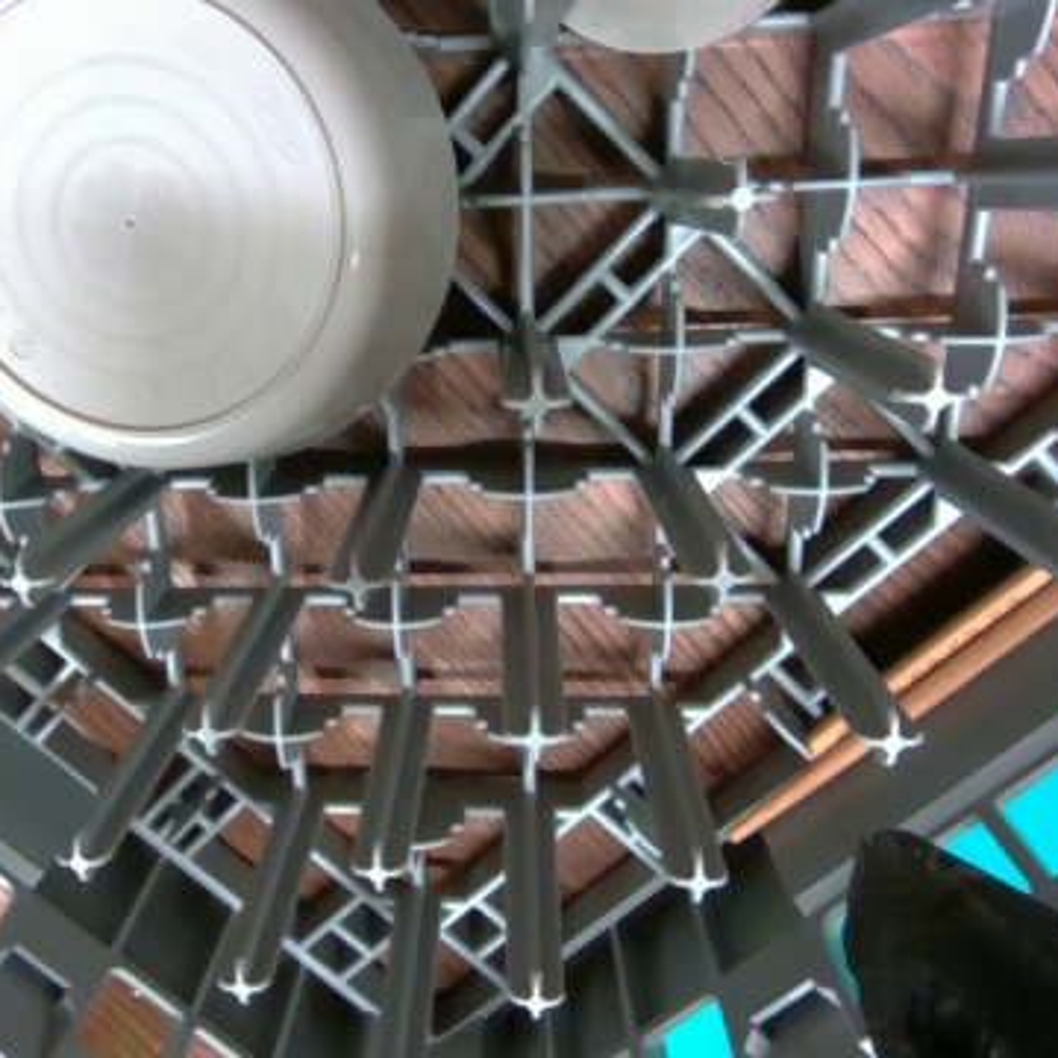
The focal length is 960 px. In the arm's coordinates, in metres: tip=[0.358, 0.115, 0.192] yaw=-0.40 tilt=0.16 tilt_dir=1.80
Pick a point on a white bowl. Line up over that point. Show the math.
White bowl: pixel (180, 180)
Where the gripper would land: (457, 437)
Error right in the picture ≈ -0.049 m
Error up in the picture ≈ 0.067 m
Picture right, in the arm's axes = (cos(yaw), sin(yaw)) = (cos(-0.40), sin(-0.40)) = (0.921, -0.389)
Picture up, in the arm's axes = (-sin(yaw), cos(yaw)) = (0.389, 0.921)
Move = error right * picture right + error up * picture up = -0.049 * (0.921, -0.389) + 0.067 * (0.389, 0.921) = (-0.019, 0.081) m
Goal = tip + move = (0.358, 0.115) + (-0.019, 0.081) = (0.339, 0.196) m
Distance to move = sqrt((-0.019)^2 + 0.081^2) = 0.083 m
Already lined up (within 0.02 m)? 0.083 >= 0.02, so no
